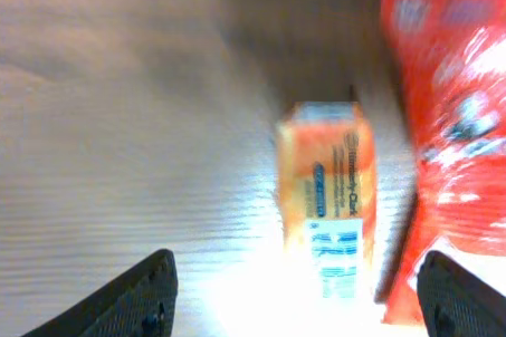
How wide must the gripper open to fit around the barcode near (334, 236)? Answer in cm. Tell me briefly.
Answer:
The breadth of the barcode near (334, 236) is about 1.3cm.
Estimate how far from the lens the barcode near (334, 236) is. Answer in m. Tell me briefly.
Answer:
Looking through the camera, the barcode near (334, 236) is about 0.095m away.
